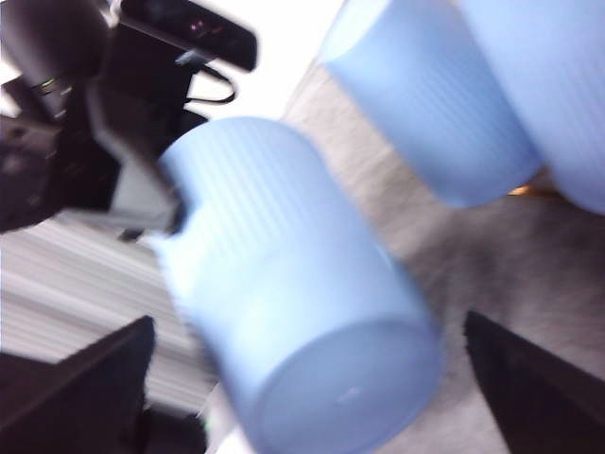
need distance the cup located at (x=294, y=304) to the point at (x=573, y=388)
Report lengths in centimeters.
About 7.5 centimeters.

what's the real distance the point at (x=320, y=434) to the point at (x=326, y=143)
Report lengths in centimeters.
About 44.0 centimeters.

Say how far the point at (x=378, y=340) is from the point at (x=305, y=295). Report lengths in centimeters.
About 2.6 centimeters.

